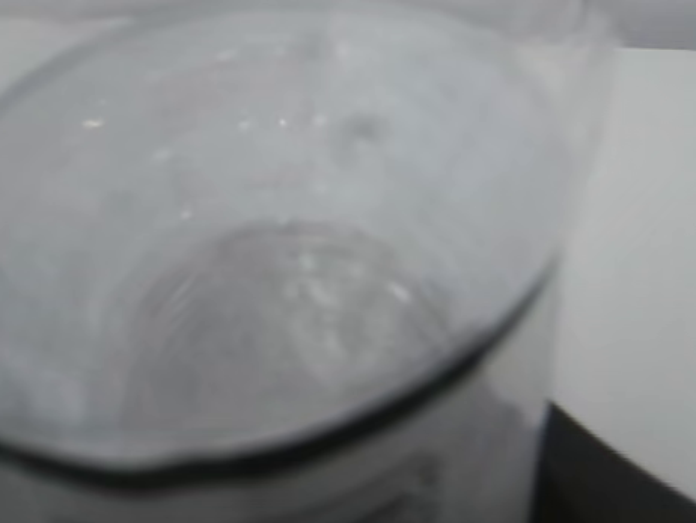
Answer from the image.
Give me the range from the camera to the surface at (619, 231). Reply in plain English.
Around 23.7 centimetres.
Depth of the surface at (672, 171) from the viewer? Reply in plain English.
Maybe 25.5 centimetres.
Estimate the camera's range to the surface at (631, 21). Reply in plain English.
Looks like 32.7 centimetres.
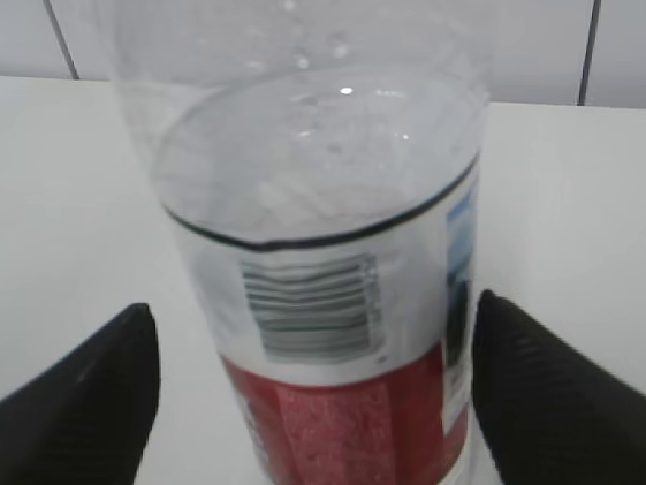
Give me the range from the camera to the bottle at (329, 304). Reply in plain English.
Around 10.0 centimetres.
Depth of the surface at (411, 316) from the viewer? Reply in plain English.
Maybe 10.7 centimetres.
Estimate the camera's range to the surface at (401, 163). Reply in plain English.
Looks like 30.9 centimetres.
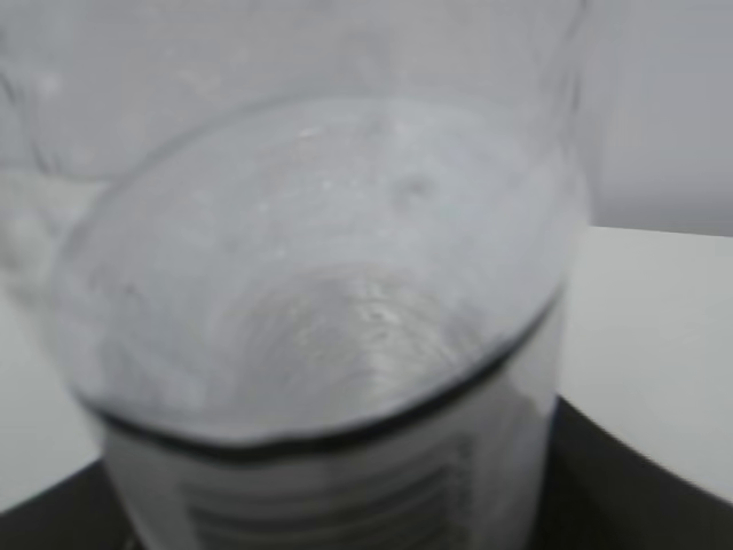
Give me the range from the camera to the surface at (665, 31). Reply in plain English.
Around 28.8 centimetres.
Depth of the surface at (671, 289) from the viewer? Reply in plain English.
Maybe 28.9 centimetres.
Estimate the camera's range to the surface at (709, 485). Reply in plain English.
Looks like 20.8 centimetres.
